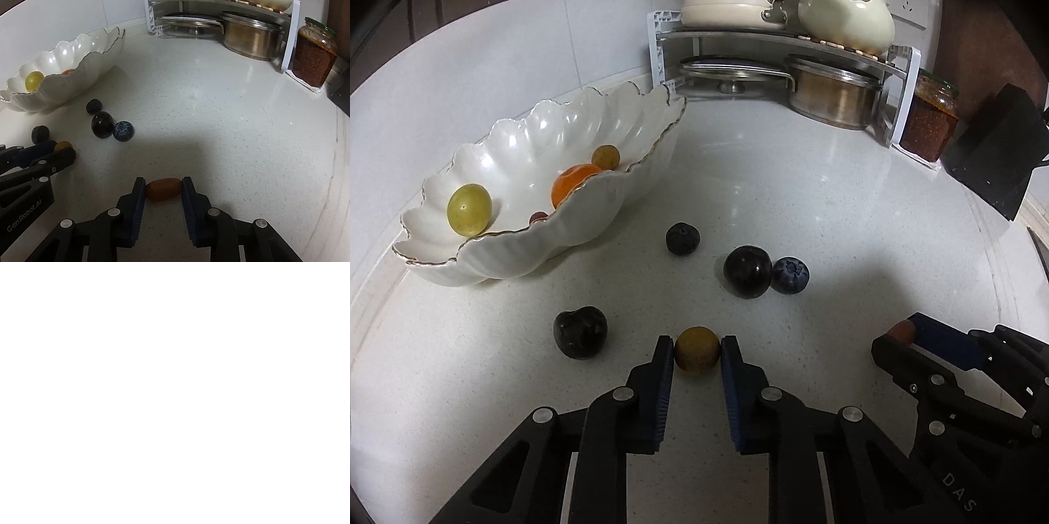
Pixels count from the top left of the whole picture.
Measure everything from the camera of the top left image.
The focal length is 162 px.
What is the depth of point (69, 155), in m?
0.141
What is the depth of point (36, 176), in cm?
8.9
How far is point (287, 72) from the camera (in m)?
0.253
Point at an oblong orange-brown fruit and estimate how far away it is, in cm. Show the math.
Position in the image: (163, 189)
Edges: (161, 178), (165, 200)
Apparent size = √((165 − 161)² + (200 − 178)²) = 22 px
Actual size ≈ 1.7 cm
Distance = focal length × actual size / apparent size = 162 × 1.7 / 22 = 12.5 cm
